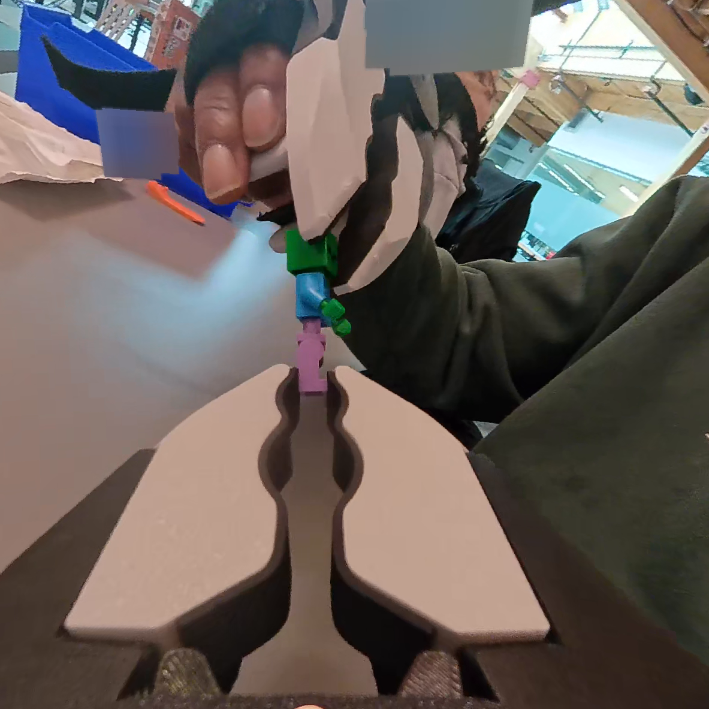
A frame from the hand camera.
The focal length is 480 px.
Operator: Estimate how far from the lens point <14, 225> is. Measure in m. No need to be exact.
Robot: 0.35 meters
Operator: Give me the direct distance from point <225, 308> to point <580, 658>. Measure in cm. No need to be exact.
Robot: 41 centimeters
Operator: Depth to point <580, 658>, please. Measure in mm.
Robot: 59 millimeters
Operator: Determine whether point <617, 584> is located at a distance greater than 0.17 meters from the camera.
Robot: yes
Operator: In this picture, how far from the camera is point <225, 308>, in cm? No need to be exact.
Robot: 43 centimeters
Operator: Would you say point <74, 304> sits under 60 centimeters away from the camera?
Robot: yes
